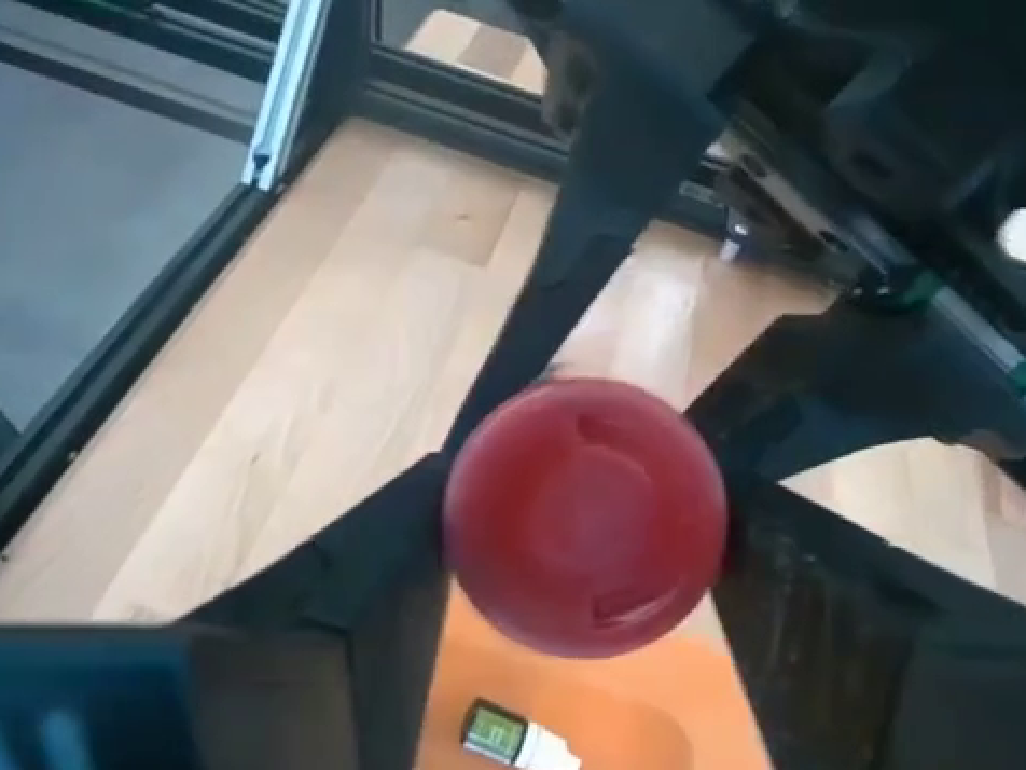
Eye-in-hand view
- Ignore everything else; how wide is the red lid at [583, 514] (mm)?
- ~37 millimetres
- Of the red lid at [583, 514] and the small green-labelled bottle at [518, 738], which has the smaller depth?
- The red lid
